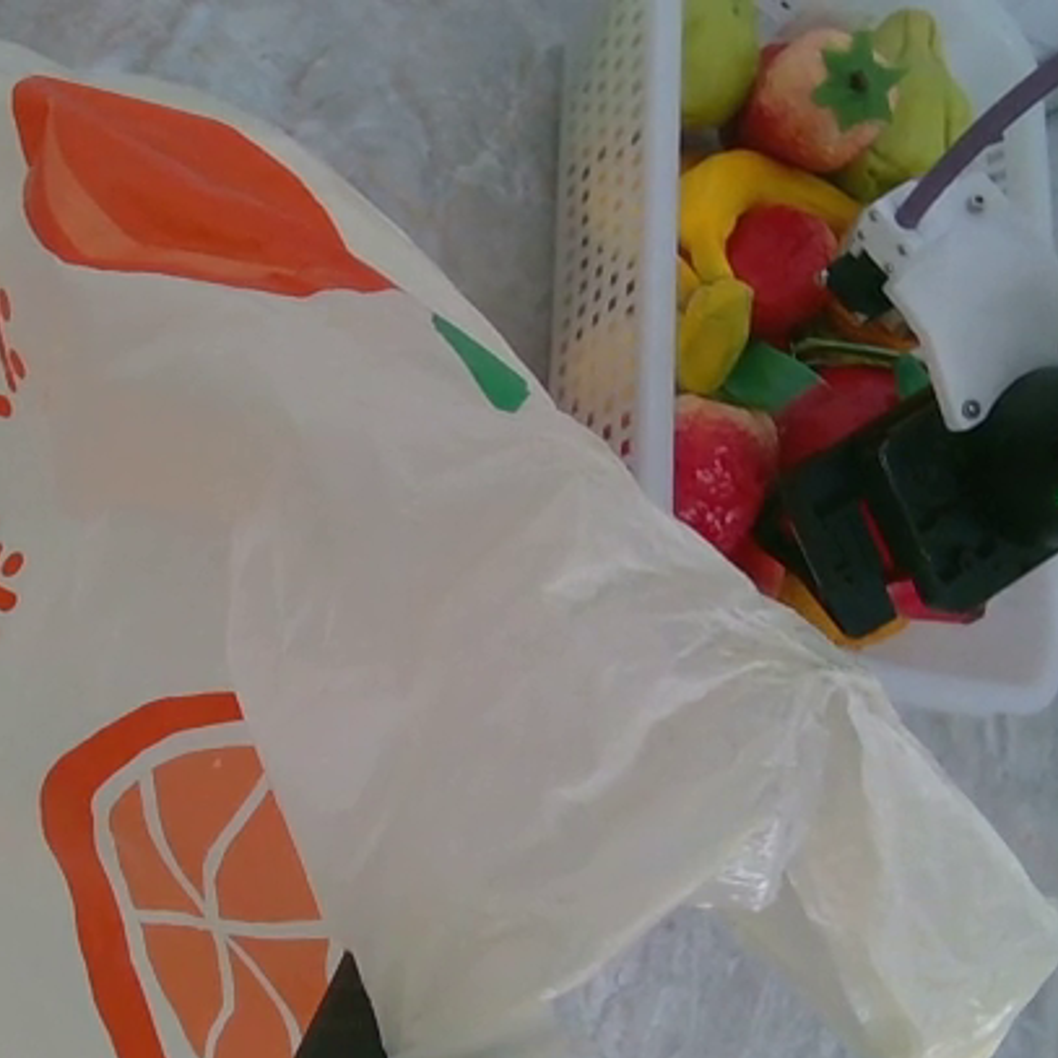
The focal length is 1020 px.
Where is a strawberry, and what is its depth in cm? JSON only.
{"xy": [781, 248], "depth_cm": 41.1}
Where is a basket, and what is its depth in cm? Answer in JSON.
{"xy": [999, 664], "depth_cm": 45.5}
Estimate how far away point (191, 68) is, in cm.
37.6
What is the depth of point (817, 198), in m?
0.425
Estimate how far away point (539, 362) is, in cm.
45.1
